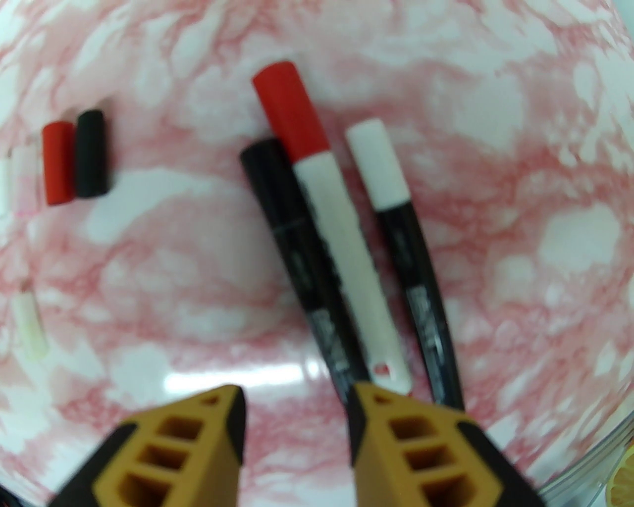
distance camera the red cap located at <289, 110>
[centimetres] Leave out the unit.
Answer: 11.0
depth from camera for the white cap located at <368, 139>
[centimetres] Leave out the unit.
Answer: 11.1
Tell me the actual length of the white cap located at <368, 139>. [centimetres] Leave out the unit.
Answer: 3.2
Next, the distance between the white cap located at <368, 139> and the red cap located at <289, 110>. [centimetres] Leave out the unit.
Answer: 3.0
